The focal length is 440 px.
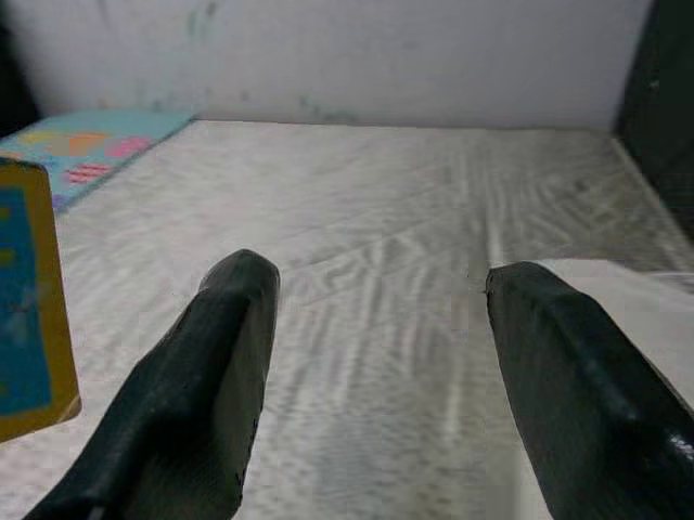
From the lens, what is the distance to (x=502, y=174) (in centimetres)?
93.5

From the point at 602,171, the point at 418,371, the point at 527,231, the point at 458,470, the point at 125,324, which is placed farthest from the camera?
the point at 602,171

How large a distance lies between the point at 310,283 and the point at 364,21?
748 mm

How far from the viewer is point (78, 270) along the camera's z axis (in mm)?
771

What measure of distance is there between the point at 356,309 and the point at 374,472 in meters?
0.24

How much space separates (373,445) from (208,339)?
18.09 inches

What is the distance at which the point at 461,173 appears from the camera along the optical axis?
3.126 ft

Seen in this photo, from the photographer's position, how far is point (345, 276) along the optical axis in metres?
0.71

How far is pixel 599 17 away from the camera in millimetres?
956

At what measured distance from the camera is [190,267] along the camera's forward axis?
75.2 cm

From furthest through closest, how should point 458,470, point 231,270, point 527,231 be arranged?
point 527,231, point 458,470, point 231,270

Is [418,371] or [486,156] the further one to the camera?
[486,156]

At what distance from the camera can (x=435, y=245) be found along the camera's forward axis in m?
0.76

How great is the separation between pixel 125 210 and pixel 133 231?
9.5 centimetres

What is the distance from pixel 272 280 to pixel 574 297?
0.06m

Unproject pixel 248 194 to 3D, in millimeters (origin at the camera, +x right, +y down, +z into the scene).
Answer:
(-207, -133, 943)

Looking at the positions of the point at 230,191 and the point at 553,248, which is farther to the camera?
the point at 230,191

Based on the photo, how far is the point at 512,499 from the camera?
1.414 ft

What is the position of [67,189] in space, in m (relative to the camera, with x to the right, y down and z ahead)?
(-0.644, -0.158, 1.027)

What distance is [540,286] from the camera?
0.272 ft

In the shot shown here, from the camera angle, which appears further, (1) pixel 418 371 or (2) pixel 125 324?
(2) pixel 125 324

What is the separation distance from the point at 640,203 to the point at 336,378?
666 mm

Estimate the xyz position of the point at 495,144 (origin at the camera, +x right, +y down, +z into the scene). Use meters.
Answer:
(0.353, -0.267, 1.051)
